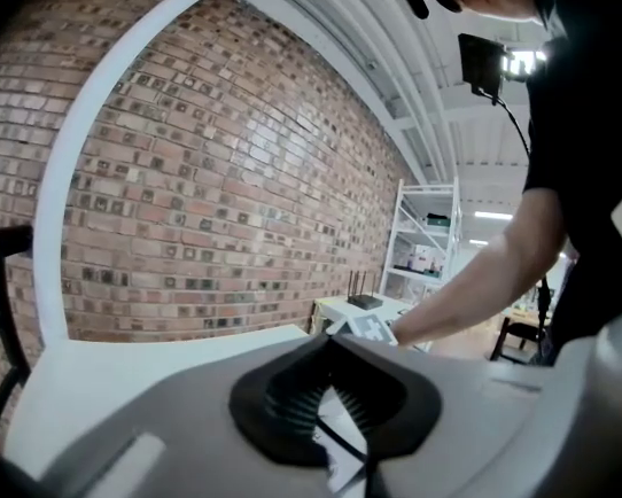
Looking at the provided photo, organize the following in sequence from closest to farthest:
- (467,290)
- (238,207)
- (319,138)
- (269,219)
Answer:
(467,290) → (238,207) → (269,219) → (319,138)

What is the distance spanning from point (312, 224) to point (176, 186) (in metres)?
0.704

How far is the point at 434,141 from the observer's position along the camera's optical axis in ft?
5.049

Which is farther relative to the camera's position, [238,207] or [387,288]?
[387,288]

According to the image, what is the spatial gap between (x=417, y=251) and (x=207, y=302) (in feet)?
8.077

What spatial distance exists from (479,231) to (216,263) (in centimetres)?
513.4

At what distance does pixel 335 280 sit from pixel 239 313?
70.3 cm

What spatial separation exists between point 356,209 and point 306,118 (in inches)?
28.41

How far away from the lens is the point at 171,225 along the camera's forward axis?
55.0 centimetres

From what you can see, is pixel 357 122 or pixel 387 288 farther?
pixel 387 288

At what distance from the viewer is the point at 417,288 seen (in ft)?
7.337

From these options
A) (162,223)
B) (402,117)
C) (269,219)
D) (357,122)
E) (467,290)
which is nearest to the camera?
(467,290)

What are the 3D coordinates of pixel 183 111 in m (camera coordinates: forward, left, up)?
(0.483, 0.504, 0.534)

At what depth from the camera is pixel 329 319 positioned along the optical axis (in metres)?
1.052

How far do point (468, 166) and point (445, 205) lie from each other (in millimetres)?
1473

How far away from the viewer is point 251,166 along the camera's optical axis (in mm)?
722

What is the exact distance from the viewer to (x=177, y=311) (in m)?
0.586

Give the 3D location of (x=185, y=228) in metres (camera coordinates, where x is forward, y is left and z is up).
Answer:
(0.586, 0.483, 0.077)

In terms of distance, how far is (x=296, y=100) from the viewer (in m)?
0.791

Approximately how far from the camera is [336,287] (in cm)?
124.9

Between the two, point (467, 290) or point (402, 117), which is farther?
point (402, 117)

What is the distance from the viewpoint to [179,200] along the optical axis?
0.557 meters

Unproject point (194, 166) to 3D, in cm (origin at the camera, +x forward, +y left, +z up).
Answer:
(57.1, 45.6, 32.0)
